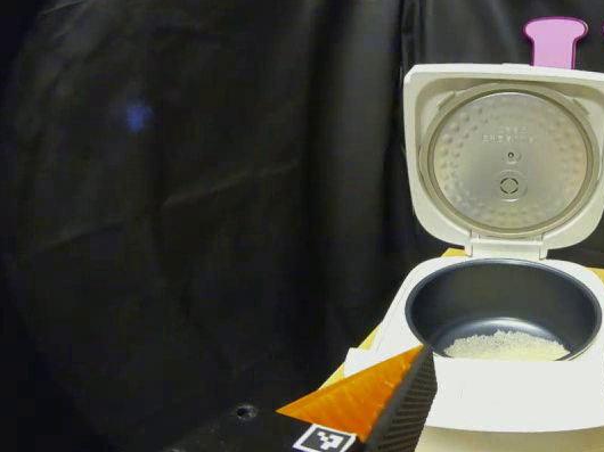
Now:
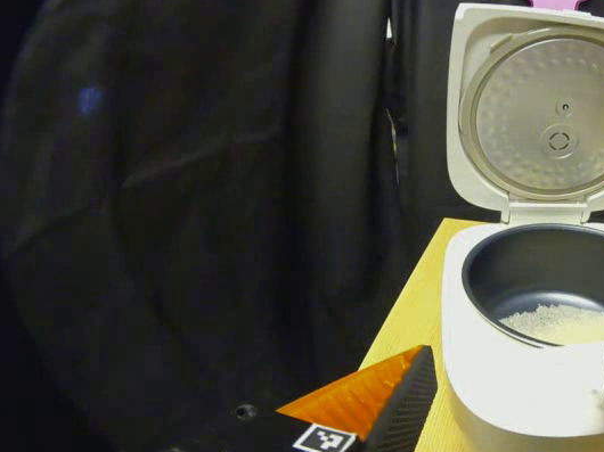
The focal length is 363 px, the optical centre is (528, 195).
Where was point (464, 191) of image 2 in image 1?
[430, 228]
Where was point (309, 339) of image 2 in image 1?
[322, 347]
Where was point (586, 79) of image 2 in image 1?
[527, 128]
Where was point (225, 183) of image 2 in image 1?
[249, 208]
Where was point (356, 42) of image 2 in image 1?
[369, 85]
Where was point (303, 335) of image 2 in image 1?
[316, 342]
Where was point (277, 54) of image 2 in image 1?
[295, 98]
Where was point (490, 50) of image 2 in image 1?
[438, 107]
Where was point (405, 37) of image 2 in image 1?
hidden
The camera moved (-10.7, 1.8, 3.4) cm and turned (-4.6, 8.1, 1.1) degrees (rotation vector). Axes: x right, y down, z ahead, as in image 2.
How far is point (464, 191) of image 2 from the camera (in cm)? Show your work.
Same point in image 1: (430, 228)
Lens distortion: small
Corrected for the turn = (430, 228) rotated by (4.6, -8.1, -1.1) degrees = (373, 202)
Shift in x = 373 - 464 = -91 px
Pixels from centre = 373 - 528 = -155 px
Depth = (focal length * move right - pixels from centre * move ahead) / shift = (363 * (-10.7) - (-155) * 3.4) / (-91) = (-3884.1 - (-527)) / (-91) = -3357.1 / (-91) = 36.9 cm
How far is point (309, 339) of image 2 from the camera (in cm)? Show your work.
Same point in image 1: (322, 347)
Lens distortion: too large to triangulate
Depth: about 58.8 cm
